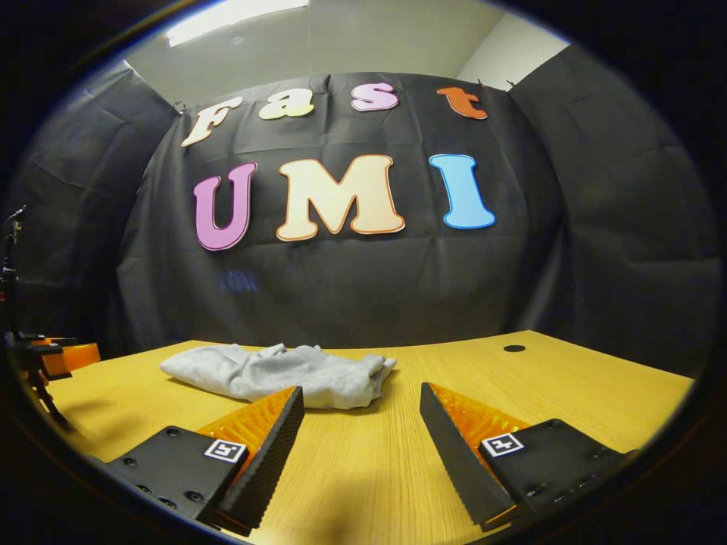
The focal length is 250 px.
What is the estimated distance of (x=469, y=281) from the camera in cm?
65.0

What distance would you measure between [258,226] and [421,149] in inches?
23.65

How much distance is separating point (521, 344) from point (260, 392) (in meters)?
0.61

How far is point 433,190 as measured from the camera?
0.68m

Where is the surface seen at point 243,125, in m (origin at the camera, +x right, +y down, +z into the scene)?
(-0.486, -0.691, 0.725)

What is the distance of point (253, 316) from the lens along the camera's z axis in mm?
677

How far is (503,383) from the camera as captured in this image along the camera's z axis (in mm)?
336

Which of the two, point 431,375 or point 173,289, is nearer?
point 431,375

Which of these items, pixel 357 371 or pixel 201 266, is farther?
pixel 201 266

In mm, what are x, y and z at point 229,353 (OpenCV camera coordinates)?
(-309, 212, 470)

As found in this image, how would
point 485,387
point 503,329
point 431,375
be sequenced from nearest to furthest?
point 485,387
point 431,375
point 503,329

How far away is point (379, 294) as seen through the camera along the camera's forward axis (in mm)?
664

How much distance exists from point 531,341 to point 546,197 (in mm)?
586

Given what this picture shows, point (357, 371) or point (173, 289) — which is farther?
point (173, 289)

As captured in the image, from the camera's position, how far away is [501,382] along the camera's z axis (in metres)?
0.34

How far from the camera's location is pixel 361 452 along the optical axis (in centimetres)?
21.8

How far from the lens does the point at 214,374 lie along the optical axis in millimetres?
357

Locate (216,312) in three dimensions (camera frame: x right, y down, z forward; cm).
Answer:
(-47.9, 14.7, 68.0)

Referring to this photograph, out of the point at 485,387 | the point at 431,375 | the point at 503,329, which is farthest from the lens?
the point at 503,329

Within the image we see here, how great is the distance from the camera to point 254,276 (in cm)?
67.9

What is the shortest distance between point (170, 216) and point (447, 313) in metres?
1.08

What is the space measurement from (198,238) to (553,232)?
4.119ft

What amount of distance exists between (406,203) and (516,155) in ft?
1.76
